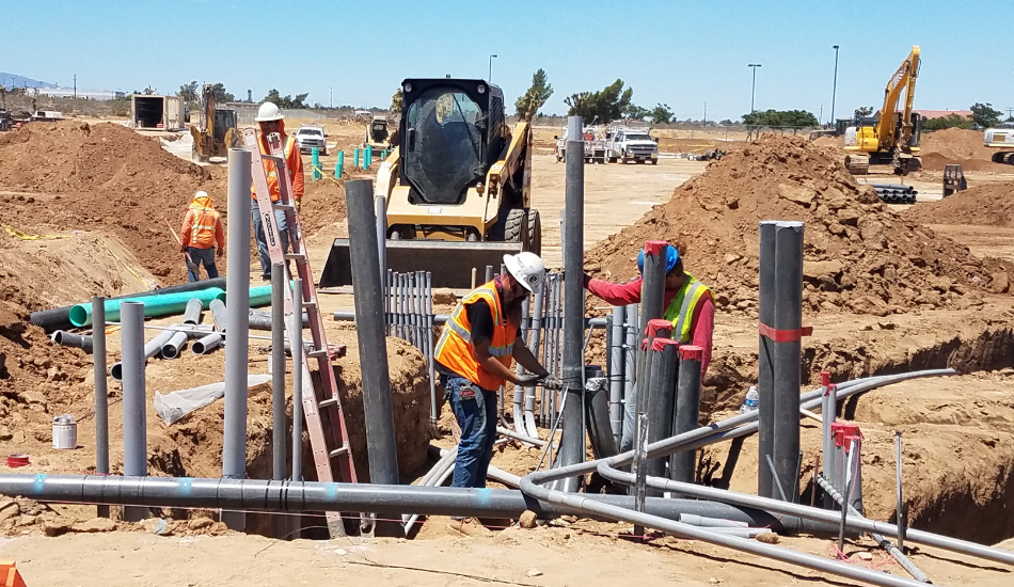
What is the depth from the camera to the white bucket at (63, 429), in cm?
626.2
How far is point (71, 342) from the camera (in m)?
9.172
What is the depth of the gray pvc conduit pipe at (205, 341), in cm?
840.6
